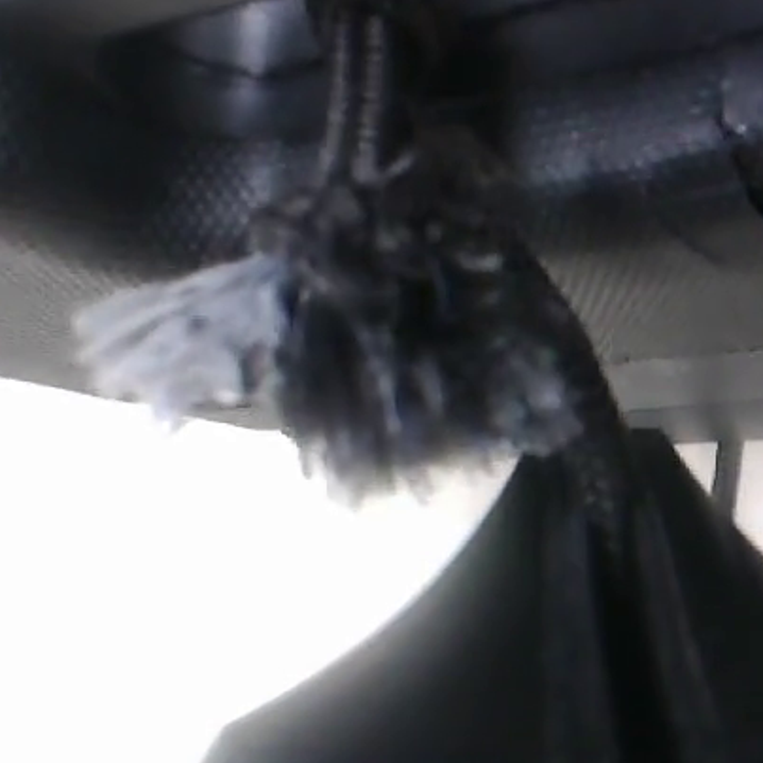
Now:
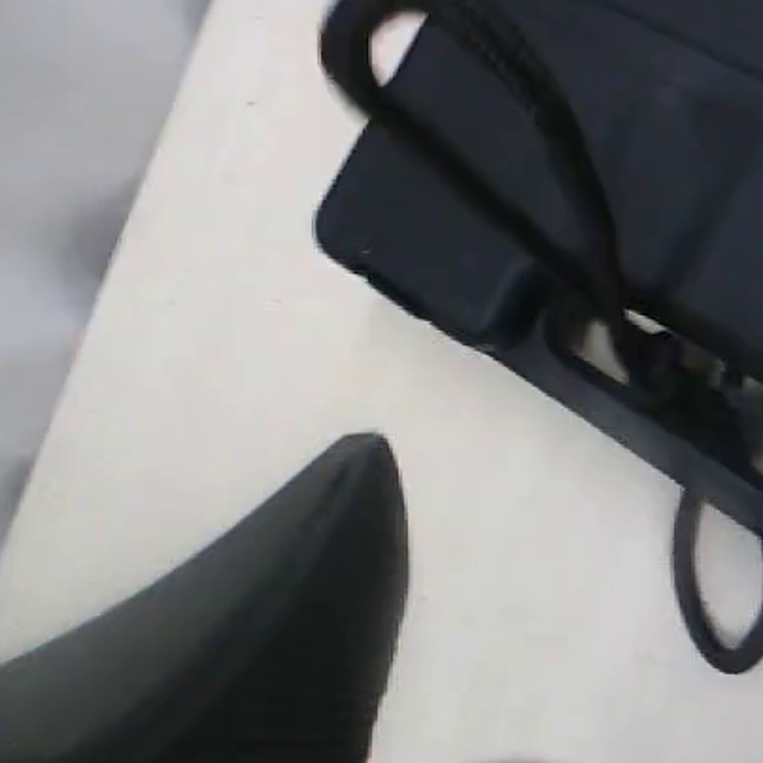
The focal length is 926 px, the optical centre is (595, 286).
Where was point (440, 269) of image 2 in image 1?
out of view
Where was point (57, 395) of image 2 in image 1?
out of view
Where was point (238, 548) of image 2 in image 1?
on the gripper
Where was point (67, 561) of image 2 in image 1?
out of view
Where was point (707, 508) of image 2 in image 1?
out of view
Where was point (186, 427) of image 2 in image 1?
out of view
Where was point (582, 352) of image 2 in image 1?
out of view
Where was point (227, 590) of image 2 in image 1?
on the gripper
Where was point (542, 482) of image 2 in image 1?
out of view
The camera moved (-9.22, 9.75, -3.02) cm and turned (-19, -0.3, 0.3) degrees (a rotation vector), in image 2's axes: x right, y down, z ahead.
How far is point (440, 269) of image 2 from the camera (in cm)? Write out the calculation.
In image 1: out of view, so can't triangulate
Depth by eye ≈ 28.9 cm
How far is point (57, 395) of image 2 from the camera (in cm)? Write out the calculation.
In image 1: out of view, so can't triangulate
Depth by eye ≈ 42.3 cm
